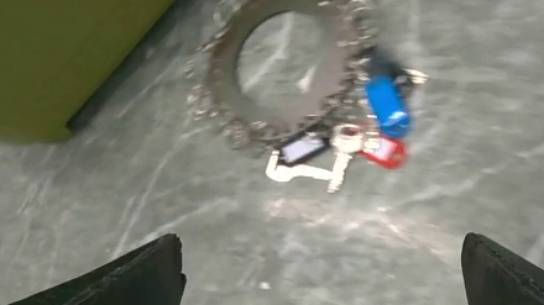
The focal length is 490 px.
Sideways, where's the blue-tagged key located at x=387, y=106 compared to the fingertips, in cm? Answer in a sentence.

The horizontal offset in the image from the tool tip to the blue-tagged key located at x=387, y=106 is 4 cm to the right.

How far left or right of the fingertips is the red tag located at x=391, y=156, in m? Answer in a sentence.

The side-to-side move that centers the gripper on the red tag located at x=391, y=156 is 0.04 m to the right.

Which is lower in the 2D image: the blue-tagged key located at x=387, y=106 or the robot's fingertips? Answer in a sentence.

The robot's fingertips are lower in the 2D image.

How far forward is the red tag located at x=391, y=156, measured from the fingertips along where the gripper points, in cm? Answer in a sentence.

The along-axis distance from the fingertips to the red tag located at x=391, y=156 works out to 16 cm.

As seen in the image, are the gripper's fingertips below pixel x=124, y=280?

No.

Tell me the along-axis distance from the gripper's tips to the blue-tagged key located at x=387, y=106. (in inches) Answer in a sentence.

The remaining forward travel before the fingers are even with the blue-tagged key located at x=387, y=106 is 7 in.

